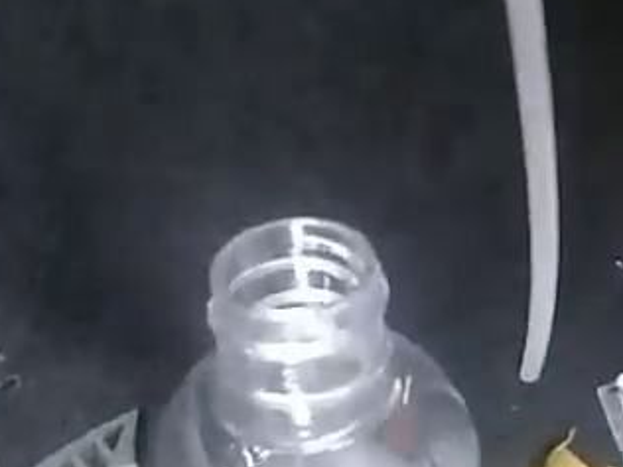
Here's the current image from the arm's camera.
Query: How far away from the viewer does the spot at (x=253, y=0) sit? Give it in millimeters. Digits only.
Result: 101
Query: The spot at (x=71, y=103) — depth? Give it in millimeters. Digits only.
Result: 102
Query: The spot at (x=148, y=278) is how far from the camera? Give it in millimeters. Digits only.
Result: 117
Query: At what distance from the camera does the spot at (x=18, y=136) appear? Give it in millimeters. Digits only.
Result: 103
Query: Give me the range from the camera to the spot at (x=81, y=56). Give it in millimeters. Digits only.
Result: 100
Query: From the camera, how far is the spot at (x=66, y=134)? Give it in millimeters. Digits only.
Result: 104
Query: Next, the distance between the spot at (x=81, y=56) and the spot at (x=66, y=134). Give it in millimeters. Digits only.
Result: 10
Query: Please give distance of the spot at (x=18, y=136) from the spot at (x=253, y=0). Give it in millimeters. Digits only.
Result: 31
